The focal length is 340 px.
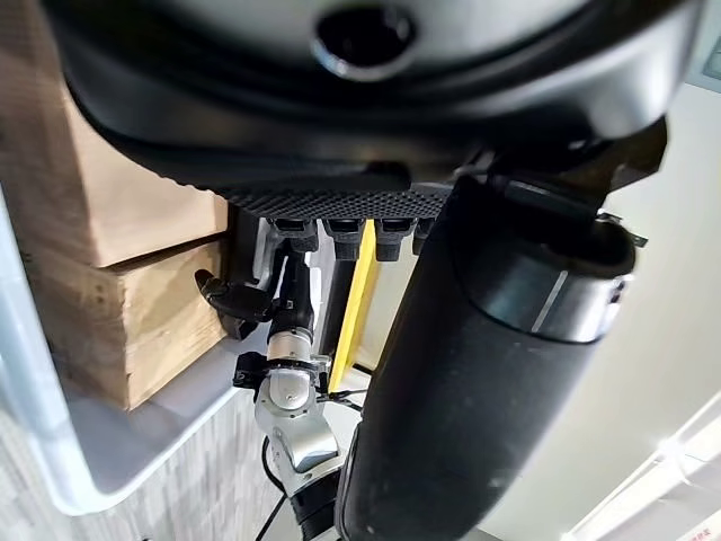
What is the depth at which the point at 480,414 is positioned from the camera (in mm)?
72

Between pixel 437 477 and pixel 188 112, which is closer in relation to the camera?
pixel 188 112

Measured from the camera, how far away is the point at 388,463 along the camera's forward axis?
0.276 ft

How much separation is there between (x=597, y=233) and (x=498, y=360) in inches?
1.13

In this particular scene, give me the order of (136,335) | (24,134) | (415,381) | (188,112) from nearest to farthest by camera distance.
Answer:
1. (188,112)
2. (415,381)
3. (24,134)
4. (136,335)

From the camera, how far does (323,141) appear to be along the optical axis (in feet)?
0.184

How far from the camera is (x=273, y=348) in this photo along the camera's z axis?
1.351ft

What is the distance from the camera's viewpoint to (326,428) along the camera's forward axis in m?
0.394

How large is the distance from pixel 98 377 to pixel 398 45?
1.707ft

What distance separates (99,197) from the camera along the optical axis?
0.302 m

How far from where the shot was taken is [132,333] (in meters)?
0.381

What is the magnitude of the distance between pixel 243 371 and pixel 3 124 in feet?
1.044

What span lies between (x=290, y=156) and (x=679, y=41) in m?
0.058

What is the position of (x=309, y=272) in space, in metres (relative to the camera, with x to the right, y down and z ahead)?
(-0.090, -0.018, 0.461)

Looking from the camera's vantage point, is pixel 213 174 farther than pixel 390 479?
No

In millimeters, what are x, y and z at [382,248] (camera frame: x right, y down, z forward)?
(3, -18, 165)

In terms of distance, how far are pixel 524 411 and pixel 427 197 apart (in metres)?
0.051

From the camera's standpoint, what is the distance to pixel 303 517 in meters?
0.358

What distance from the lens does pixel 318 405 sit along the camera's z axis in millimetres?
406

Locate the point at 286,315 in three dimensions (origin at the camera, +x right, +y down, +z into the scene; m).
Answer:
(-0.111, 0.037, 0.428)

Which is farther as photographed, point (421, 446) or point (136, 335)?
point (136, 335)

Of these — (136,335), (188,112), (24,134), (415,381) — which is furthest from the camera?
(136,335)

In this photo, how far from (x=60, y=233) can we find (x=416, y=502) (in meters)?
0.417
